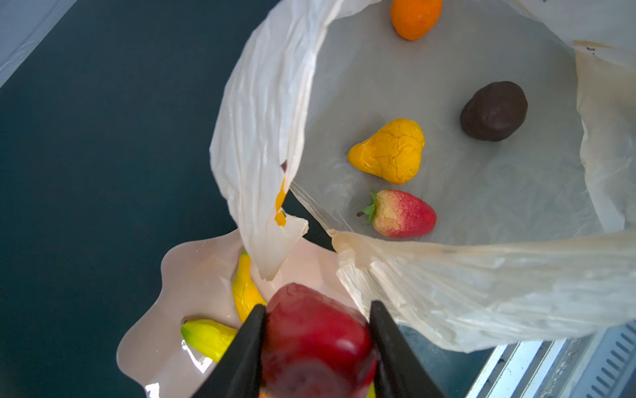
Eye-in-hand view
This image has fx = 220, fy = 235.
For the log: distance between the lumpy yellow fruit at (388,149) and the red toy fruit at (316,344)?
~196 millimetres.
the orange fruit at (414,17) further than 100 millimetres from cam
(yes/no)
Yes.
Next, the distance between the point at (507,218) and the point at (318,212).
~232 millimetres.
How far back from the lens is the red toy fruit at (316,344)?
~71 millimetres.
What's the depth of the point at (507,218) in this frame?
~271 millimetres.
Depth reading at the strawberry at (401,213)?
~237 millimetres.
